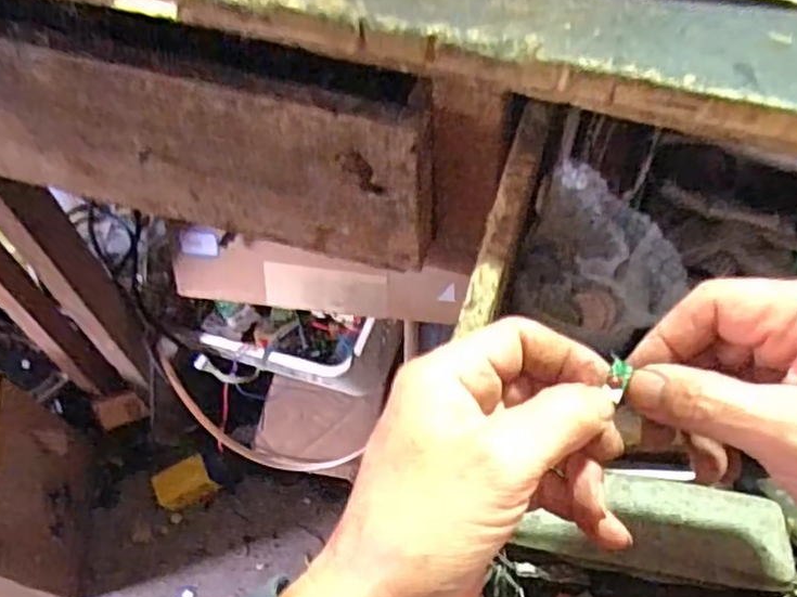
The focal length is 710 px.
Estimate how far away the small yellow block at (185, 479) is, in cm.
102.3
